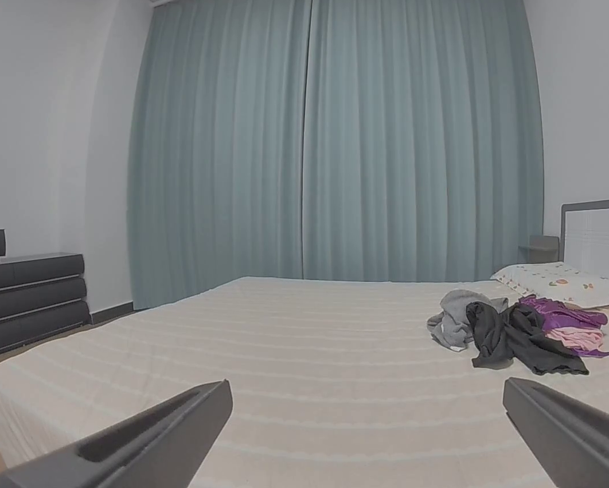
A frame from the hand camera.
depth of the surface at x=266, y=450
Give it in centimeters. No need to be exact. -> 40 centimeters
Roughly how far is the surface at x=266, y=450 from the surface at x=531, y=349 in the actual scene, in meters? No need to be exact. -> 0.63 meters
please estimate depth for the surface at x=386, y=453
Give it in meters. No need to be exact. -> 0.36 meters
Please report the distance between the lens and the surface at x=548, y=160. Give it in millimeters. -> 1497 millimeters
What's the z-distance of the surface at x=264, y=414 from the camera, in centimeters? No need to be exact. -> 49 centimeters
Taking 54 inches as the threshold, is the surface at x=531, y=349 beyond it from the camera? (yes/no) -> No
